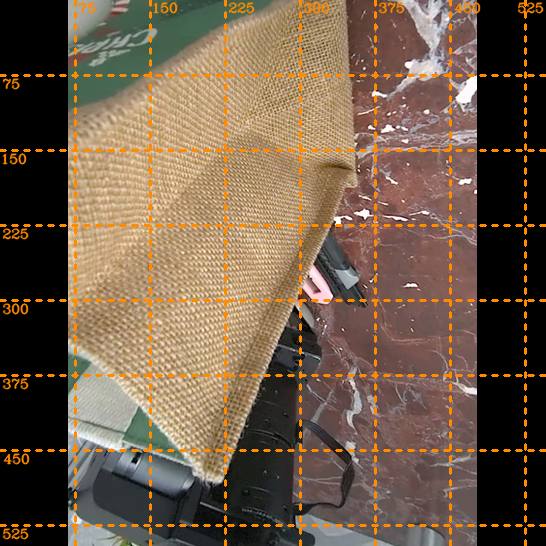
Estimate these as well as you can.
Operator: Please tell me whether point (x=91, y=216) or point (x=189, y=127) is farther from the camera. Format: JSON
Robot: {"estimate": "point (x=189, y=127)"}
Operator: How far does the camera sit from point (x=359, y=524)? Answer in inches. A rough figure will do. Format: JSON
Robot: {"estimate_in": 30}
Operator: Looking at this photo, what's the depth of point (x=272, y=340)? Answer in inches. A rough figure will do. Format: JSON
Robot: {"estimate_in": 9}
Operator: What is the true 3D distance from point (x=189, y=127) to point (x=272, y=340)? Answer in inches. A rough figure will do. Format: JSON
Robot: {"estimate_in": 5}
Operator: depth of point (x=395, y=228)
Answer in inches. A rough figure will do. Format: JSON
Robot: {"estimate_in": 15}
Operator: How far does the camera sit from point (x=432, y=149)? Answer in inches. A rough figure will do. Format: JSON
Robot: {"estimate_in": 12}
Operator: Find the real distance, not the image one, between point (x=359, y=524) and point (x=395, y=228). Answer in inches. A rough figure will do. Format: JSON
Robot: {"estimate_in": 22}
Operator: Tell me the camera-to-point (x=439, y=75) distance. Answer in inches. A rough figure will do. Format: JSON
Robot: {"estimate_in": 11}
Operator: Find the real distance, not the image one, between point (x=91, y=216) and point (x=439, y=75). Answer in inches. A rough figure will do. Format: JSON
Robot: {"estimate_in": 9}
